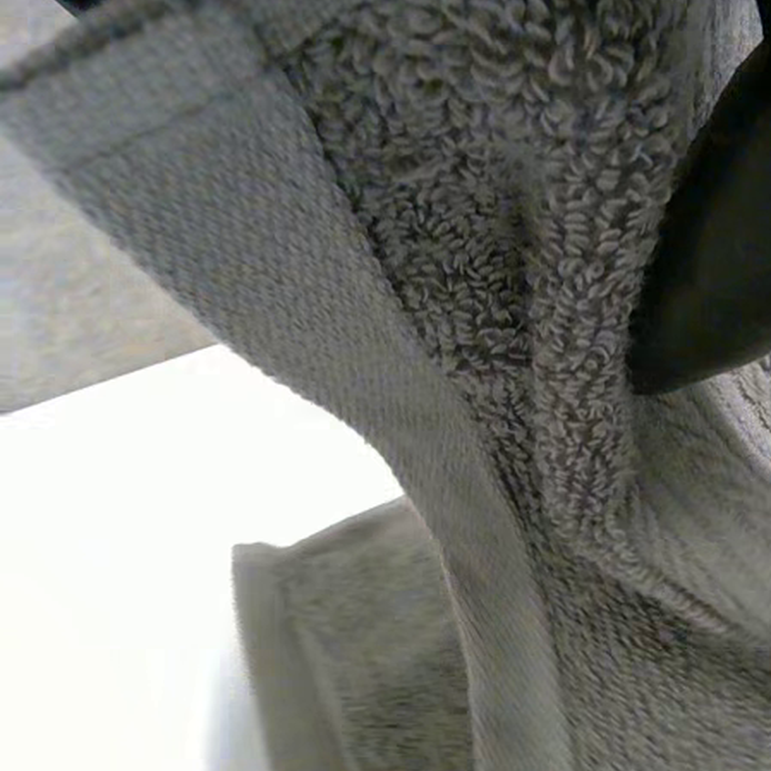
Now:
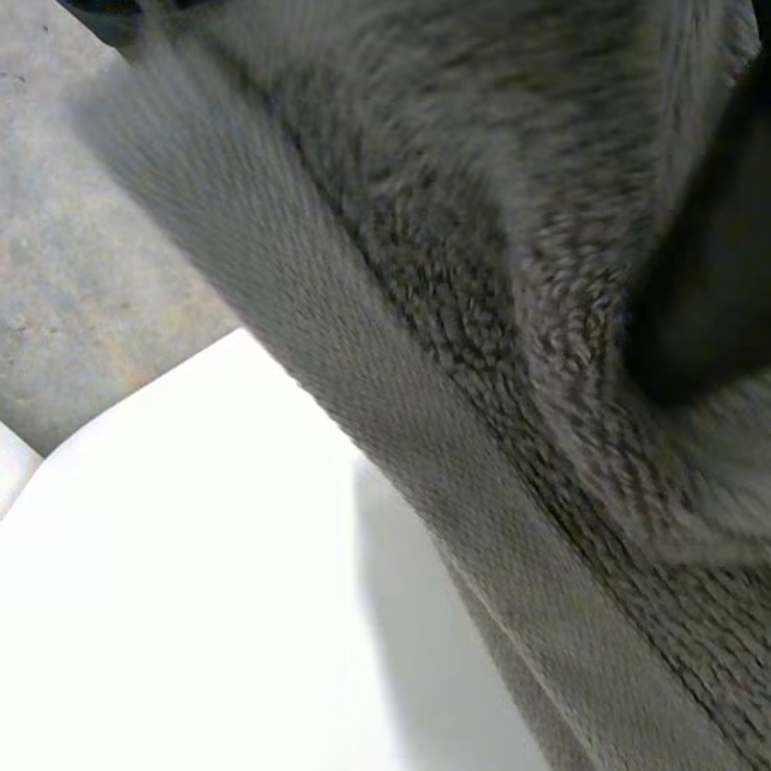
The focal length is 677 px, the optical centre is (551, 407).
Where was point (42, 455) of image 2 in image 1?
out of view
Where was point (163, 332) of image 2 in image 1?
[15, 374]
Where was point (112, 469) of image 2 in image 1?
out of view
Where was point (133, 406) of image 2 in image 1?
out of view
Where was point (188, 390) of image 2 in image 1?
[27, 439]
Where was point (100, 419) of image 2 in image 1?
out of view
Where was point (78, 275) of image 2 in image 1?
out of view
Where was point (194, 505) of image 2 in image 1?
[11, 562]
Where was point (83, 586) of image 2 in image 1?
out of view
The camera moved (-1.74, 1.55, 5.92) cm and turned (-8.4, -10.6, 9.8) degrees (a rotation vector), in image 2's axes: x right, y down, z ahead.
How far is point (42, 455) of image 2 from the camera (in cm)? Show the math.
In image 1: out of view, so can't triangulate
Depth ≈ 50.9 cm
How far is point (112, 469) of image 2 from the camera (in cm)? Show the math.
In image 1: out of view, so can't triangulate
Depth ≈ 38.9 cm
